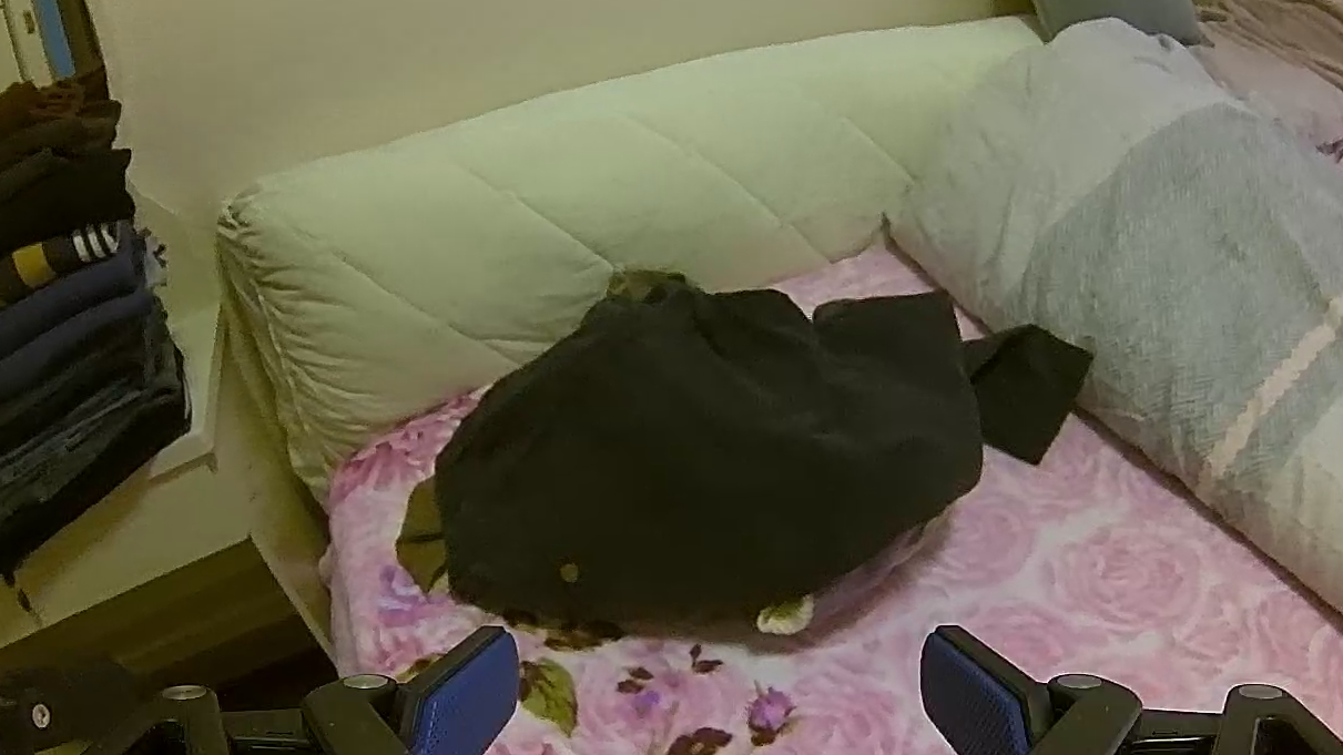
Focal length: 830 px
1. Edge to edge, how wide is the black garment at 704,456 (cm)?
25.0 centimetres
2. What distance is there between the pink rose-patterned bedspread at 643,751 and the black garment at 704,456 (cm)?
21.9 centimetres
